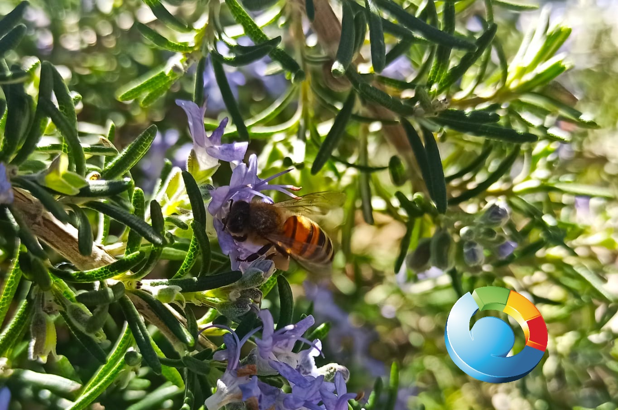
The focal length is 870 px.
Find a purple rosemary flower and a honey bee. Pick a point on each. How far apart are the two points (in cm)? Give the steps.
Purple rosemary flower: pixel (242, 192), depth ≈ 9.5 cm
Honey bee: pixel (285, 229), depth ≈ 10.8 cm
Gap across the image ≈ 0.6 cm
Depth gap = 10.8 − 9.5 = 1.3 cm
Total distance = √(gap across the image² + depth gap²) = √(0.6² + 1.3²) = 1.4 cm
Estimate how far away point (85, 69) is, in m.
0.151
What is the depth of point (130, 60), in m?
0.156
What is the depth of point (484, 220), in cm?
11.8
